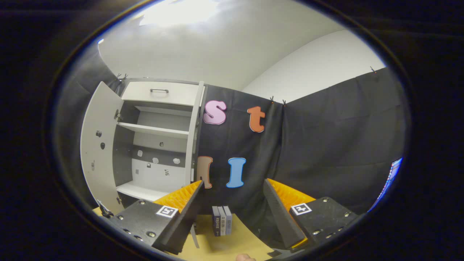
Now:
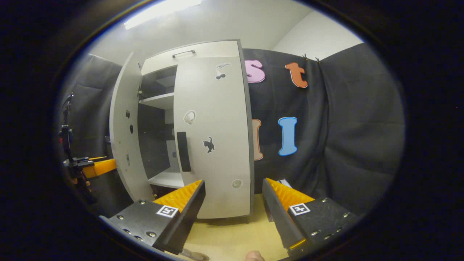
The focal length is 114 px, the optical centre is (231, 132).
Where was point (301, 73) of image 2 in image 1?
[261, 117]
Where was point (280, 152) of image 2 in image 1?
[228, 185]
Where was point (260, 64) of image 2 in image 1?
[224, 106]
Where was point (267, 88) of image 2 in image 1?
[224, 130]
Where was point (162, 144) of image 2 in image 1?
[128, 160]
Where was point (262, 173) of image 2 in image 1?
[210, 201]
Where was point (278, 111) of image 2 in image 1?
[230, 152]
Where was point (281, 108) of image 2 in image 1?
[233, 149]
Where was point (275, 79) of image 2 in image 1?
[234, 122]
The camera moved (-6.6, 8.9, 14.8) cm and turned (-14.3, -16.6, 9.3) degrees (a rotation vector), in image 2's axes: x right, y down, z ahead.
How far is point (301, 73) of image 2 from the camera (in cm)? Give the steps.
Same point in image 1: (261, 117)
Lens distortion: too large to triangulate
Depth ≈ 67.5 cm
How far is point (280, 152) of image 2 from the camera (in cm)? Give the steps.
Same point in image 1: (228, 185)
Lens distortion: too large to triangulate
Depth ≈ 76.1 cm
